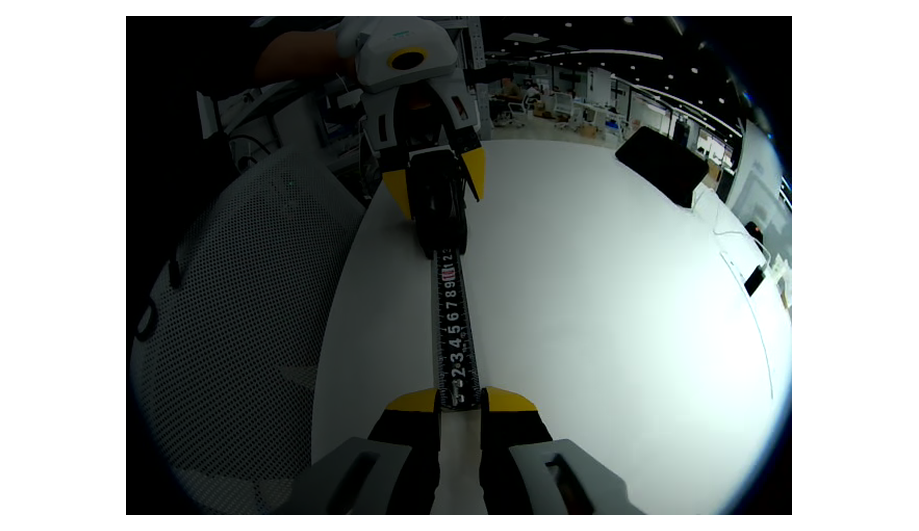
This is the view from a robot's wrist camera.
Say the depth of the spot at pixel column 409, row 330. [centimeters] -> It's about 16.2 centimeters away.
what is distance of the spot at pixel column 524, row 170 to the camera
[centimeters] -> Depth: 31.7 centimeters.
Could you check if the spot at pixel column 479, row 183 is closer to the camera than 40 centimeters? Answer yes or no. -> yes
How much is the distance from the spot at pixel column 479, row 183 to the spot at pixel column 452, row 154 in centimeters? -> Close to 3.9 centimeters.
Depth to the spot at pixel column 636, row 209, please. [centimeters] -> Looks like 23.2 centimeters.
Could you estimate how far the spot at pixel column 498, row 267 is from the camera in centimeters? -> Estimated at 19.3 centimeters.
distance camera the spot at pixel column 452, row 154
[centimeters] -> The depth is 18.2 centimeters.
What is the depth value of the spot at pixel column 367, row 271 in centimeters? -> Somewhere near 20.8 centimeters.
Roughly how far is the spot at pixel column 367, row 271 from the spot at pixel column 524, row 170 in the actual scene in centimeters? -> About 28.1 centimeters apart.
